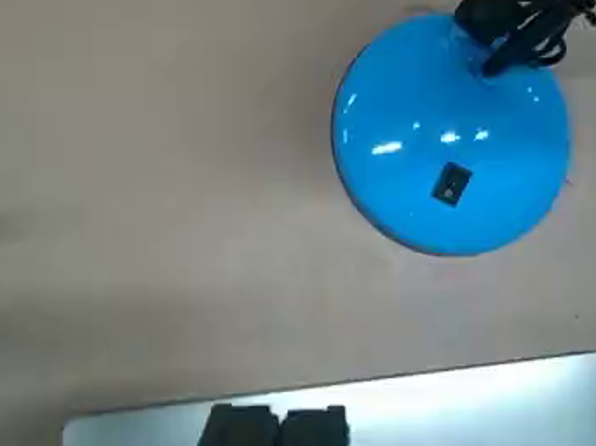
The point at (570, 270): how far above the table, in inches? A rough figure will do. 0 in
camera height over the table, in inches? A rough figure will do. 14 in
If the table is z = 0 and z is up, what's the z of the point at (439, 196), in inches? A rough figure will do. 1 in
